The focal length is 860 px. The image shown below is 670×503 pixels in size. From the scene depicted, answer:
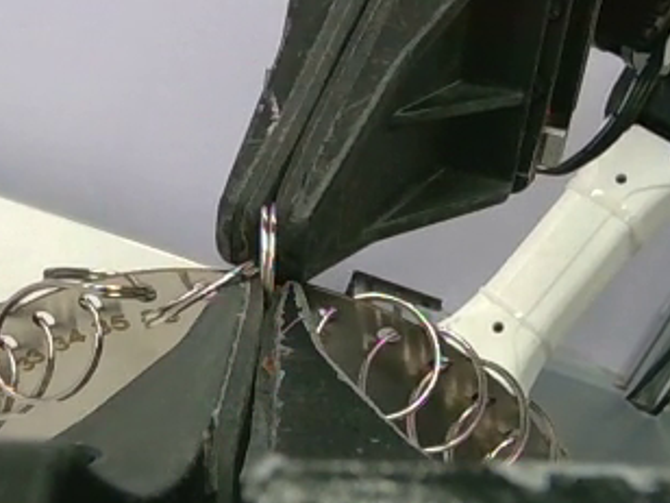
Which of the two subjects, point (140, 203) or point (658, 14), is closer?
point (658, 14)

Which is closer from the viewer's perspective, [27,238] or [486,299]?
[486,299]

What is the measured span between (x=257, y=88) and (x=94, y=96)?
0.520 ft

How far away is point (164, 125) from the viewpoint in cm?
80.3

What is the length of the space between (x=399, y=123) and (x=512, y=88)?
3.7 cm

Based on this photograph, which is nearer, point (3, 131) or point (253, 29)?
point (253, 29)

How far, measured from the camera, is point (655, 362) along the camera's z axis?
0.82m

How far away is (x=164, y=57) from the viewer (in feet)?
2.53

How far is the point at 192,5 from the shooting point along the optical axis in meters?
0.74

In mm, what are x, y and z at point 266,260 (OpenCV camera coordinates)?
(-12, 1, 149)

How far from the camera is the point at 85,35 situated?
767 millimetres

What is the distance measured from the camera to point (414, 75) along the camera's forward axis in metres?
0.17

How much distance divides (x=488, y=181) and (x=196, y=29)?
608mm

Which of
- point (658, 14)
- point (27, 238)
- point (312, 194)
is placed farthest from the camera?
point (27, 238)

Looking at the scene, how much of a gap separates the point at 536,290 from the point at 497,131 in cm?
32.1

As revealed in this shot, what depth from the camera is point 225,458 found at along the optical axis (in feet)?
0.25

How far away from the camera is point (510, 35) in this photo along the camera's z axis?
0.605ft

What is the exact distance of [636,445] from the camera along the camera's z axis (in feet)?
2.58

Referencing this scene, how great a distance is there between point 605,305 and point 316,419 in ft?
2.58

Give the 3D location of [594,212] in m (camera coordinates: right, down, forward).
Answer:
(0.150, -0.023, 0.501)

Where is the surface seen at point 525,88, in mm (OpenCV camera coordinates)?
(42, -36, 189)

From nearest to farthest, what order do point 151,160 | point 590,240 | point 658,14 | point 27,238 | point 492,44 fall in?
1. point 492,44
2. point 658,14
3. point 590,240
4. point 27,238
5. point 151,160

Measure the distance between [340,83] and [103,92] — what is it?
26.80 inches
